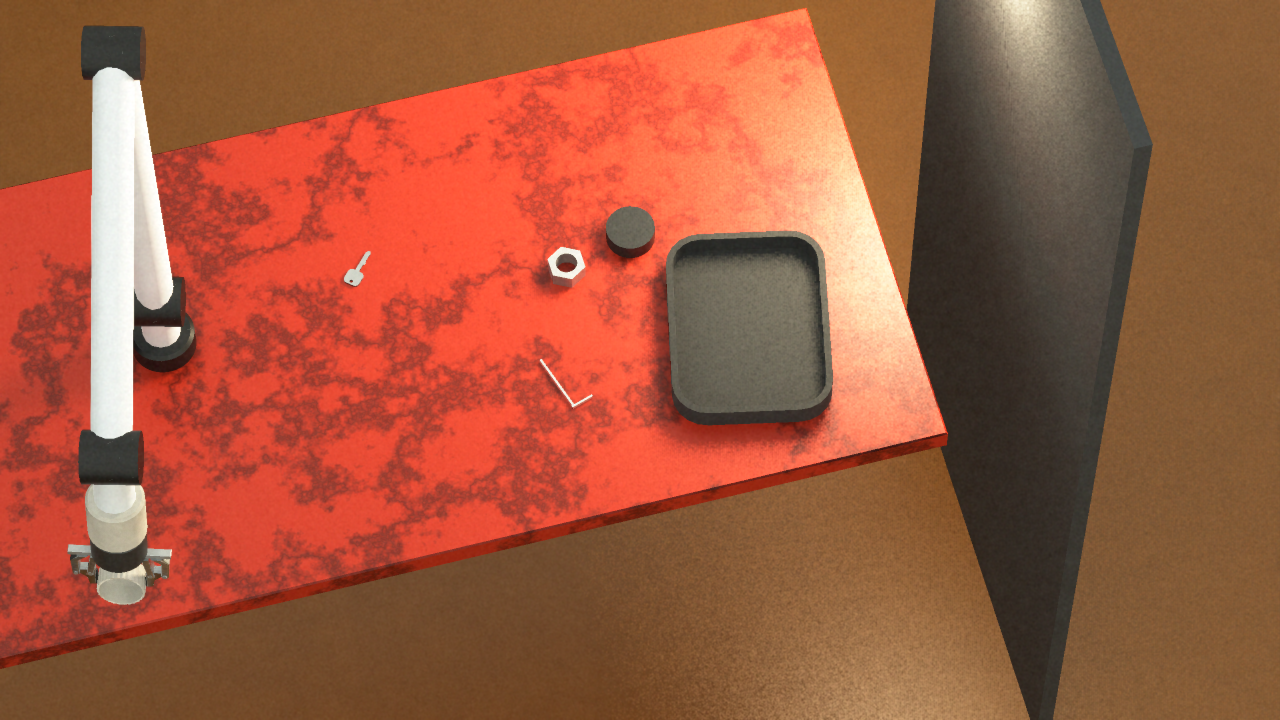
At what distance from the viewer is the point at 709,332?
546.6 centimetres

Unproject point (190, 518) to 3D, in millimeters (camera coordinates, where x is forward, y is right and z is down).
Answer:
(5359, -500, 176)

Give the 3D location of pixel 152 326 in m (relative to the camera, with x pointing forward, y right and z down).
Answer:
(5.372, -0.544, -0.037)

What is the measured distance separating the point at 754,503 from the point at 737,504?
0.074 ft

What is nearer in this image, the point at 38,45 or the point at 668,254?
the point at 668,254

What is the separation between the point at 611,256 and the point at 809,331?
24.6 cm

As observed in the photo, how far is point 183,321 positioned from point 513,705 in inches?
41.29

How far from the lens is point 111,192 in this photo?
4919mm

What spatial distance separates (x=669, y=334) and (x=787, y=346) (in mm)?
136

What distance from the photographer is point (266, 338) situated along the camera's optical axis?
215.28 inches

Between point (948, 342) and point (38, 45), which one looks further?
point (38, 45)

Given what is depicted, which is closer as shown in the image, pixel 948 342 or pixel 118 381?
pixel 118 381

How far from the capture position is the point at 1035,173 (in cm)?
542.5

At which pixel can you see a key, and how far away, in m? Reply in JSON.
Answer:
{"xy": [356, 273], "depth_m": 5.505}

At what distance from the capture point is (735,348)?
17.901 feet

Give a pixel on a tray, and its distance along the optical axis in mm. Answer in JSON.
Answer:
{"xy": [748, 328], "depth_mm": 5469}

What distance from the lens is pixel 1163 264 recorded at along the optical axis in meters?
6.550

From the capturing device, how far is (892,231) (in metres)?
6.576

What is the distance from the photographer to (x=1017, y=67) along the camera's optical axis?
5390 mm
